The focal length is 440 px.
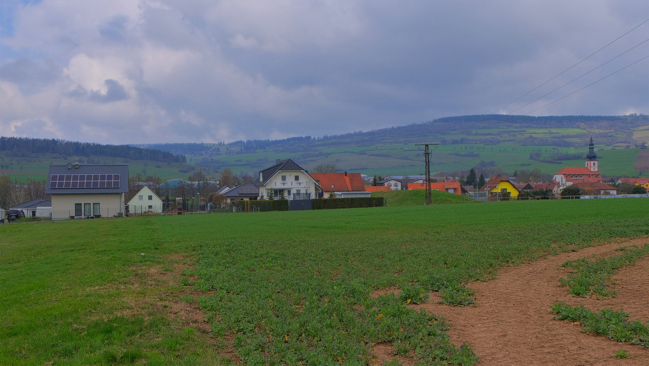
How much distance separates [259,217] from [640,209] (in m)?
26.8

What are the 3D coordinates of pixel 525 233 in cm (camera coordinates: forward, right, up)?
(1730, 791, -197)

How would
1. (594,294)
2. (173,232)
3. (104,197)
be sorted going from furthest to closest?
(104,197) → (173,232) → (594,294)

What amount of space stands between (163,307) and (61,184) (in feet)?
183

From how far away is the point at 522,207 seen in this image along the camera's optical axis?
35406mm

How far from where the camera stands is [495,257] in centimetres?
1215

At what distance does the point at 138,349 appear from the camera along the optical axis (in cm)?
596

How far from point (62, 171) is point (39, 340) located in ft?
198

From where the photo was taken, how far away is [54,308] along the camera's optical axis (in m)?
8.00

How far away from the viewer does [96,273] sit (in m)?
11.4

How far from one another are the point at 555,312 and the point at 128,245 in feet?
51.2

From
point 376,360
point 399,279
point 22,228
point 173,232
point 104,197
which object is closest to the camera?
point 376,360

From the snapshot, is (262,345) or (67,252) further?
(67,252)

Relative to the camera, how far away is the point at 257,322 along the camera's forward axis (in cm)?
718

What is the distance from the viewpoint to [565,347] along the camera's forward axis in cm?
559

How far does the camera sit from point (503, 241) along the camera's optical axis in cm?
1516

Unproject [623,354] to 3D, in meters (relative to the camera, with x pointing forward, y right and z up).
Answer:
(5.14, 3.49, -2.00)

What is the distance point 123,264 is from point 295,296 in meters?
7.06

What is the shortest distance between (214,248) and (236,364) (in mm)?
10860

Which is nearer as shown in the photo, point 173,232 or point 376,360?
point 376,360

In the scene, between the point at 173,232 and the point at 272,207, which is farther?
the point at 272,207

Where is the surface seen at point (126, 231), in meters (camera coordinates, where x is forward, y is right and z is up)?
(24.59, -11.08, -2.73)

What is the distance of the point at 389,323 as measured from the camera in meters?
6.59
